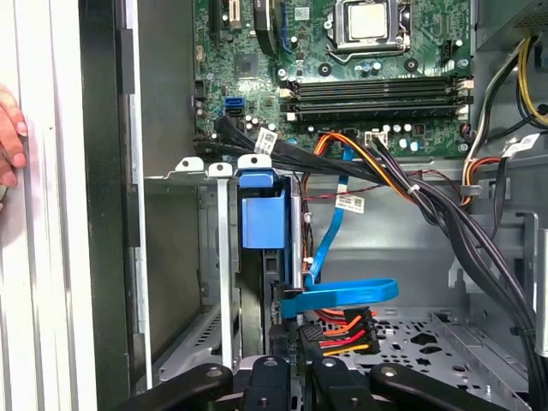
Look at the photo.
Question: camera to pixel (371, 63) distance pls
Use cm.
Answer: Depth: 30.0 centimeters.

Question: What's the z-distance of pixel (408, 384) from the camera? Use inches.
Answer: 4.0 inches or so.

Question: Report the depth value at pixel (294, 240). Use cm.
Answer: Around 18.4 centimeters.

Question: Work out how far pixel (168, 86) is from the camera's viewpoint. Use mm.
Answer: Depth: 252 millimeters.

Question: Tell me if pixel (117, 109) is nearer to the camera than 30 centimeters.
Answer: Yep.

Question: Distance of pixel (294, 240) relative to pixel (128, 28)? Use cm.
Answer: 13.6 centimeters

